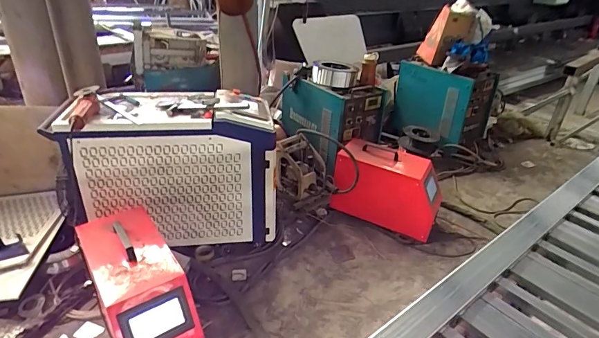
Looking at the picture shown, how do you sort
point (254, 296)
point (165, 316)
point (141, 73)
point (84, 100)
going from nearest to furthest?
1. point (165, 316)
2. point (84, 100)
3. point (254, 296)
4. point (141, 73)

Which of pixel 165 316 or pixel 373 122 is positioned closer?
pixel 165 316

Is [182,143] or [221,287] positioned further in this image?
[221,287]

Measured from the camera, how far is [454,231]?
222.3 centimetres

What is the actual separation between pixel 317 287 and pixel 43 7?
1.945 meters

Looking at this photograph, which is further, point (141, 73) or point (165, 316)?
point (141, 73)

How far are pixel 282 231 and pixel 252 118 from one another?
0.669 m

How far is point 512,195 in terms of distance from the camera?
2606 millimetres

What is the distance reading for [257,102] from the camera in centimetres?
185.3

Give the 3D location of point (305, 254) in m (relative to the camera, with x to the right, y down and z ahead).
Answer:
(0.029, 0.428, 1.970)

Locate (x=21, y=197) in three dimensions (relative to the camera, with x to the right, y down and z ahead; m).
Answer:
(-1.426, 0.147, 2.020)

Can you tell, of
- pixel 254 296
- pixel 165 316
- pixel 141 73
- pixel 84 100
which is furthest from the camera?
pixel 141 73

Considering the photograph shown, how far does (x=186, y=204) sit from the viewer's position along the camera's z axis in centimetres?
174.8

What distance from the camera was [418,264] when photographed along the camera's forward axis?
75.19 inches

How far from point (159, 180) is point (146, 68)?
3.195 ft

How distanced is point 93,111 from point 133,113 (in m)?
0.150

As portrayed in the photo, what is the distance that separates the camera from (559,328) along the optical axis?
0.602m

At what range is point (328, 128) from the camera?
2637 mm

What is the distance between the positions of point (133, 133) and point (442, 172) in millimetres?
2079

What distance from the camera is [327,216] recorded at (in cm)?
221.8

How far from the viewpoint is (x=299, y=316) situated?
1641 mm

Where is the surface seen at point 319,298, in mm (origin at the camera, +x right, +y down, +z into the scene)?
(90, 592, 1806)

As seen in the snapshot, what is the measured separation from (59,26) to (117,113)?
896 millimetres
